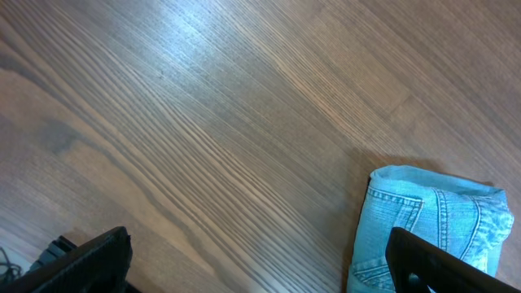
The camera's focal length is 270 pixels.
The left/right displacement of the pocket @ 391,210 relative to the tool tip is 16.4 centimetres to the right.
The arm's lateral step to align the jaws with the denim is 23.0 centimetres to the right.
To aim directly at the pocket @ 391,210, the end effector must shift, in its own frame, down.
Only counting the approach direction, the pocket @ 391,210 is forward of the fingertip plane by 18.9 centimetres.
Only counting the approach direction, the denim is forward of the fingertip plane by 18.3 centimetres.
